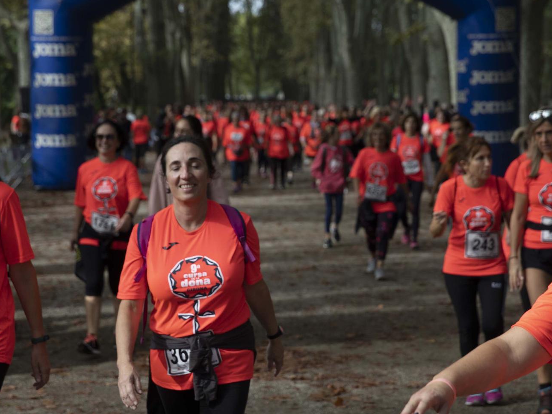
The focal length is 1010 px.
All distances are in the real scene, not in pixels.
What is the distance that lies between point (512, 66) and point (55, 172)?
9332 millimetres

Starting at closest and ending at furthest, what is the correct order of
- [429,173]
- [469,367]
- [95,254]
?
[469,367]
[95,254]
[429,173]

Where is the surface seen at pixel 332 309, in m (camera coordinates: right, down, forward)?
(0.57, 1.03, 10.10)

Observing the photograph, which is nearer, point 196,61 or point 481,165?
point 481,165

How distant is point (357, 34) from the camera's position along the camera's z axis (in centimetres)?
4336

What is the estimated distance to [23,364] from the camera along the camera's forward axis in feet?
26.5

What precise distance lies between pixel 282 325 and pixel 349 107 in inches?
739

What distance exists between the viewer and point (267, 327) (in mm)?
4574

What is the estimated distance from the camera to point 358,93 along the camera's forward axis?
42.7 meters

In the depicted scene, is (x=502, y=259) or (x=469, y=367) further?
(x=502, y=259)

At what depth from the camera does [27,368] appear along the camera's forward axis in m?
7.99

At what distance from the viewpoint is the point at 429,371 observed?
7788mm

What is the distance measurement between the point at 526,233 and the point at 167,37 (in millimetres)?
47595

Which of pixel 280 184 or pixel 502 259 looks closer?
pixel 502 259

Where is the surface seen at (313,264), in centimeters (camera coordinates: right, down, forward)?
(48, 73, 1289)

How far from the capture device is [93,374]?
7.76 metres

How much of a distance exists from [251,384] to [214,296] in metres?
3.53

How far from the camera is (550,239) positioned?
6.83 m

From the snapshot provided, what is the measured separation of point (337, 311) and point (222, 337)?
5.89 m

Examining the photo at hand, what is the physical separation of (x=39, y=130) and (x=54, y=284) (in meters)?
9.34

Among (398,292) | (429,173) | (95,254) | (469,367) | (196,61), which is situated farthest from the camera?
(196,61)

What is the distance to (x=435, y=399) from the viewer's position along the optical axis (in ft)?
8.00

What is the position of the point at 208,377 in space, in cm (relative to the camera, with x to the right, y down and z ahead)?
(-27, 69, 411)
